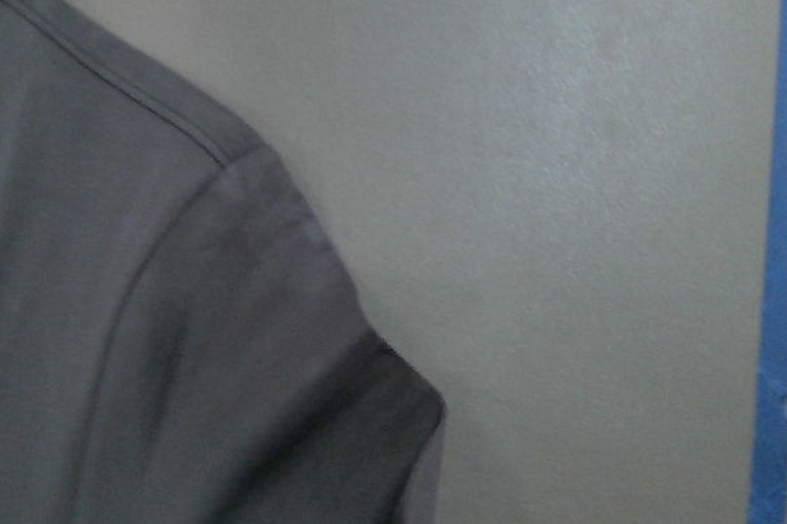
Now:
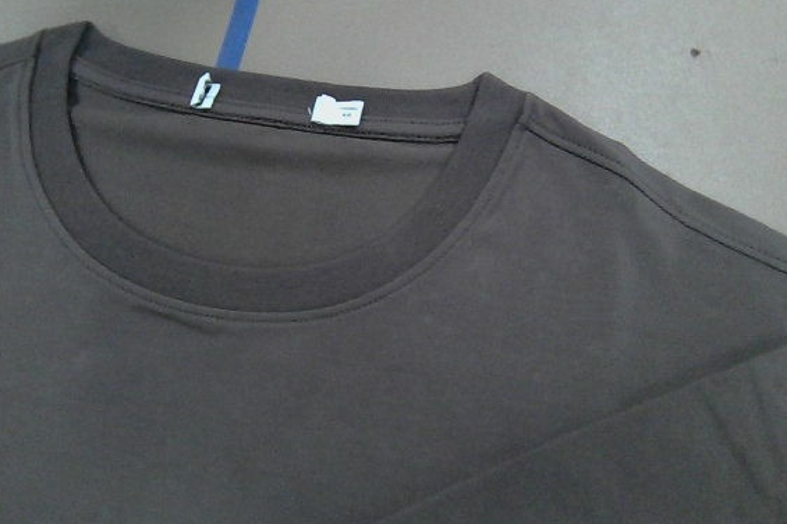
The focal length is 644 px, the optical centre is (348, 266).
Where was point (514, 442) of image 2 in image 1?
out of view
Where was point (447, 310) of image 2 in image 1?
out of view
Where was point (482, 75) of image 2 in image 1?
out of view
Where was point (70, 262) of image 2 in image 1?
out of view
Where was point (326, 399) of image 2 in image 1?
out of view
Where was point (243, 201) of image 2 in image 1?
out of view
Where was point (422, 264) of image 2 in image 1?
out of view
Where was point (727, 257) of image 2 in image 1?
[127, 111]
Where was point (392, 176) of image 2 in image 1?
out of view
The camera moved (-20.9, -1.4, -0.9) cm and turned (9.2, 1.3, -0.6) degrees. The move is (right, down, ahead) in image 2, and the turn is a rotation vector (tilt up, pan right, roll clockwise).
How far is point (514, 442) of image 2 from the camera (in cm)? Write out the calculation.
In image 1: out of view, so can't triangulate
Depth ≈ 20.7 cm
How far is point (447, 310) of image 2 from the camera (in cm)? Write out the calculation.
In image 1: out of view, so can't triangulate
Depth ≈ 22.4 cm
